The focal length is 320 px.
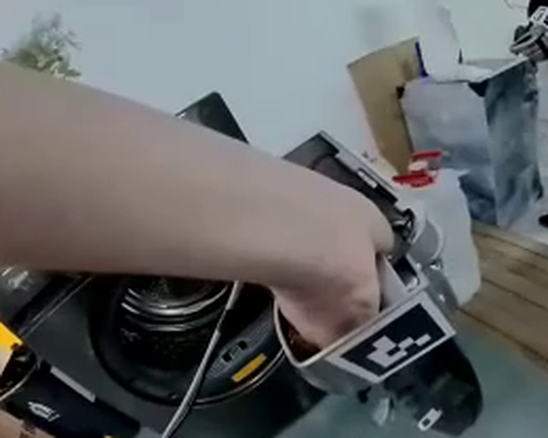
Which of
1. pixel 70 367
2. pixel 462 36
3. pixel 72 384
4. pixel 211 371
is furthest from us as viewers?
pixel 462 36

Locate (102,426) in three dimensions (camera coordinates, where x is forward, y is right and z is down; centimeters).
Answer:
(102.2, -69.9, 75.5)

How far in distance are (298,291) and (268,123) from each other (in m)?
1.310

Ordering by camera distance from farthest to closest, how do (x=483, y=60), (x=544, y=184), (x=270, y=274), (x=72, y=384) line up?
(x=483, y=60) → (x=544, y=184) → (x=72, y=384) → (x=270, y=274)

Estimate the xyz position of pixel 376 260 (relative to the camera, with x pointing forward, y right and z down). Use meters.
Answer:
(0.146, 0.048, 0.019)

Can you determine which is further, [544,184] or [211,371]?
[544,184]

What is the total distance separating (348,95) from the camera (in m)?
1.487

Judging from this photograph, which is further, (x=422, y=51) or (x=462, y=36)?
(x=462, y=36)

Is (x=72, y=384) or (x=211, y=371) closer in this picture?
(x=211, y=371)

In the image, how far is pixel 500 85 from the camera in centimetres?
115.4

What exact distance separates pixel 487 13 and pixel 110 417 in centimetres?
343.9

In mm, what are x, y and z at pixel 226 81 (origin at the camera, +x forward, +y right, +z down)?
(1263, -191, -540)

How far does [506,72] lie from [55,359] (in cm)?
178.9

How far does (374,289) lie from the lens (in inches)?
5.21

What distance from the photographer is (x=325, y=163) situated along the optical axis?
0.598ft

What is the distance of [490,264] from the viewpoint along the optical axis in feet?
3.702

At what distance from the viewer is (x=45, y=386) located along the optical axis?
901mm

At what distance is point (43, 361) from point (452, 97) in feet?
6.103

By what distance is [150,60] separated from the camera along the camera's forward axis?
1138mm

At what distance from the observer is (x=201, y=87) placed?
1228 millimetres

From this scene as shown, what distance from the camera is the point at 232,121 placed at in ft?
1.958

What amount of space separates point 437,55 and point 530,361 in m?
1.587

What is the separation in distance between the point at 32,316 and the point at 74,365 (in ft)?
0.431
